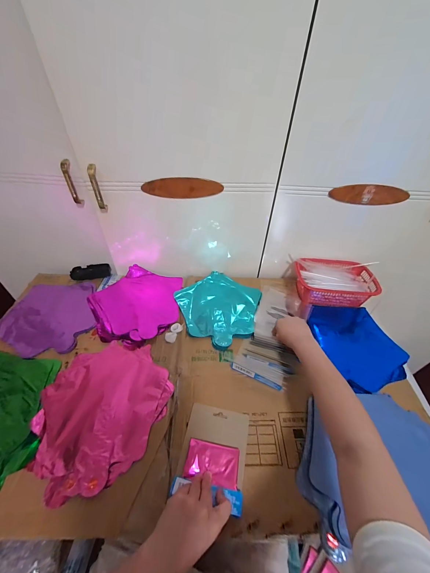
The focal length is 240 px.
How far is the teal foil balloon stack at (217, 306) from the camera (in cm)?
64.9
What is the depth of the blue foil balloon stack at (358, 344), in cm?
59.8
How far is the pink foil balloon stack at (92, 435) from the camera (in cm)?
46.4
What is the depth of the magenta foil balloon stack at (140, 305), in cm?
65.4
